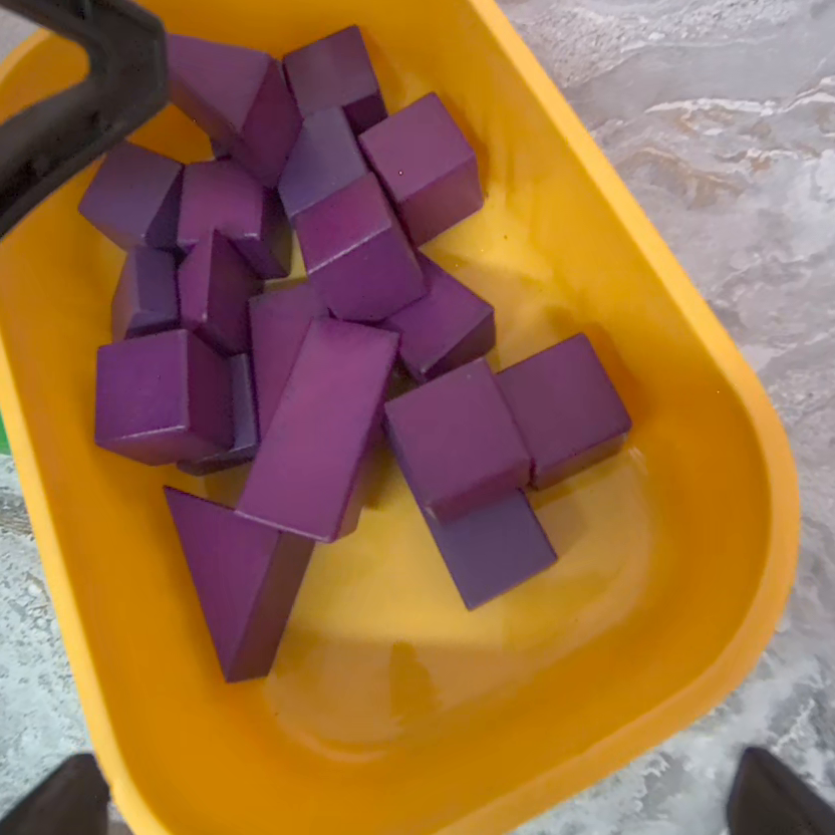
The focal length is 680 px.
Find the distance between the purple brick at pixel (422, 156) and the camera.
The camera is 216 millimeters from the purple brick at pixel (422, 156).
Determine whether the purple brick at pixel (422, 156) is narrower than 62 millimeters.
yep
